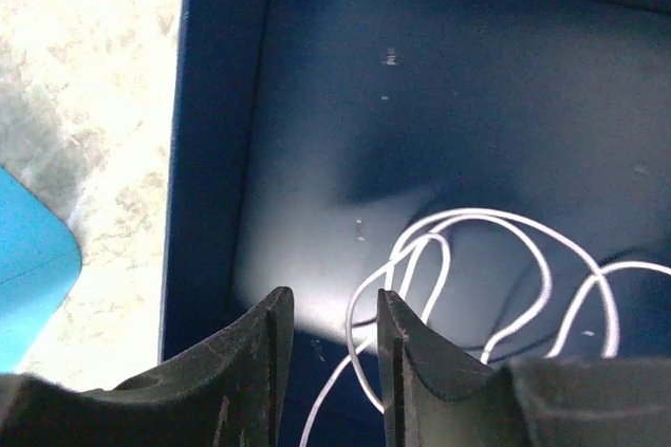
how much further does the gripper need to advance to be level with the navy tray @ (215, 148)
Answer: 0.036 m
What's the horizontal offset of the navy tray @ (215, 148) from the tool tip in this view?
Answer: 0.039 m left
